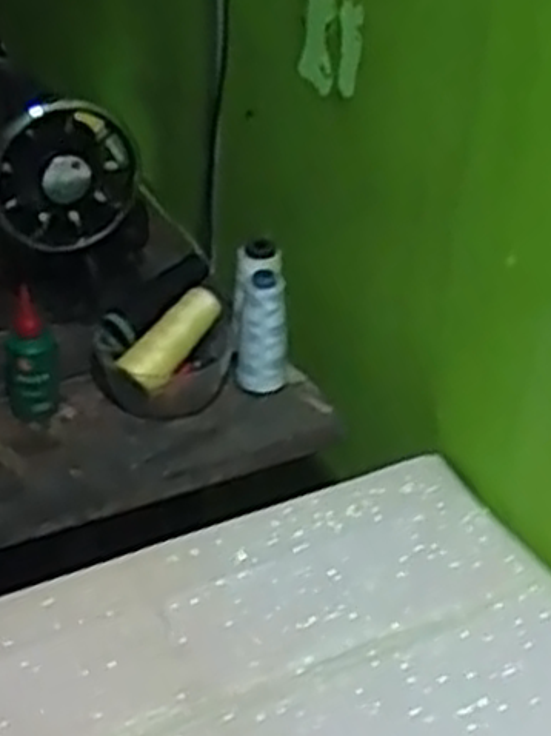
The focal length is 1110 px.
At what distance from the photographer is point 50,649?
0.750 m

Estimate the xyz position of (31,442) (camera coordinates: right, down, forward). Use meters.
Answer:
(-0.210, 0.065, 0.957)

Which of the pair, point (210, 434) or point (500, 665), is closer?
point (500, 665)

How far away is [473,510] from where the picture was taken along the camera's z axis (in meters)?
0.882

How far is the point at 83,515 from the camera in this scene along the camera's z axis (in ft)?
2.923

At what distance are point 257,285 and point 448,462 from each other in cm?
22.4

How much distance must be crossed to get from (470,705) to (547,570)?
15.1 centimetres

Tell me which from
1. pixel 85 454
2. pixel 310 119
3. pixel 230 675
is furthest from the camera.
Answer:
pixel 310 119

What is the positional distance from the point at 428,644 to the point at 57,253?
494mm

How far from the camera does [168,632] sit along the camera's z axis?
2.525ft

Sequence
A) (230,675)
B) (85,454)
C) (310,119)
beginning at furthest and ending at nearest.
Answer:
(310,119) → (85,454) → (230,675)

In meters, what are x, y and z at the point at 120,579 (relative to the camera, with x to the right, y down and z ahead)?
(-0.112, 0.154, 0.801)

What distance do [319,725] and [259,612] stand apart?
0.099 m

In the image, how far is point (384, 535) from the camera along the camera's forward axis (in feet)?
2.791

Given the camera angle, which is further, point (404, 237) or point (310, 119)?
point (310, 119)

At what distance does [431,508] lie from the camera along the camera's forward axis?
873mm

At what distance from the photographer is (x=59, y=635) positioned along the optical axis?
0.759 metres

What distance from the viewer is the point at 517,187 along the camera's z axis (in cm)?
78.2

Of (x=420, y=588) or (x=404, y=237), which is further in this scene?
(x=404, y=237)

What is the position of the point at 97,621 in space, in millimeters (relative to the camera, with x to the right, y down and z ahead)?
(-125, 178, 771)

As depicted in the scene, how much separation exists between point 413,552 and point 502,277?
8.44 inches

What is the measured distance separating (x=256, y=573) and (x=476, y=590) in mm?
164

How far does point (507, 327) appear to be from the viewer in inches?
32.61
